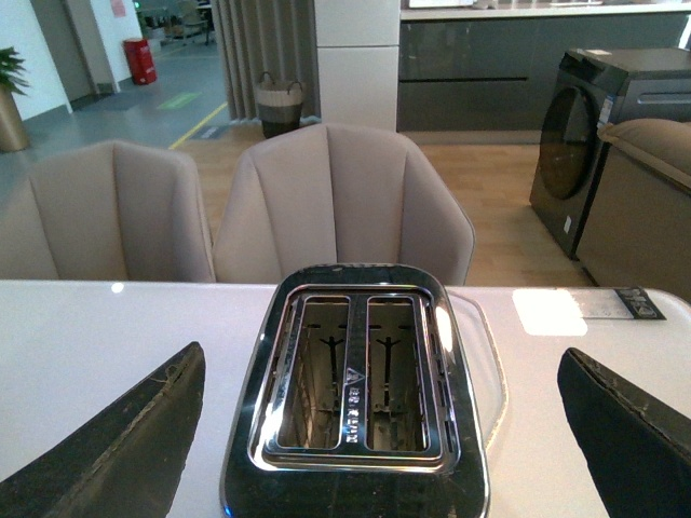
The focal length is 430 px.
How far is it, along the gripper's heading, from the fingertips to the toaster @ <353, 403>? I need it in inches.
4.4 inches forward.
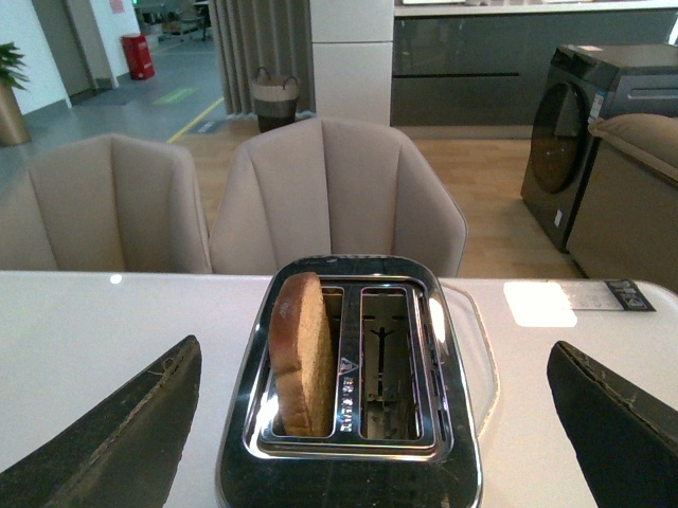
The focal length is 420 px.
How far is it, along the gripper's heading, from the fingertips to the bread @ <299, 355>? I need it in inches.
4.5 inches forward.
